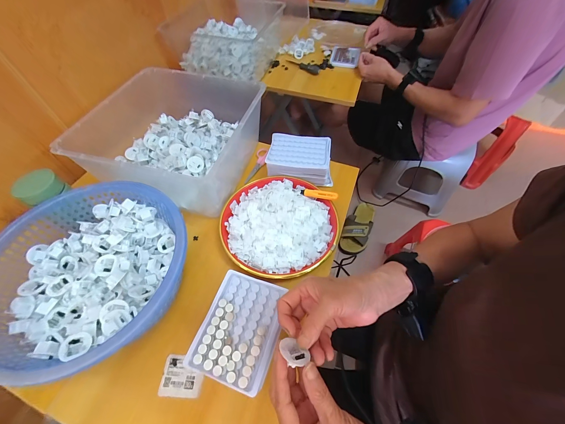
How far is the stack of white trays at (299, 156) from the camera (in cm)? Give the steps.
Edges: (265, 159), (330, 159)
True size ~ 14.7 cm
Size in the image = 330 - 265 = 65 px
Focal length ~ 240 px
Depth = focal length * true size / size in the image = 240 * 14.7 / 65 = 54.3 cm
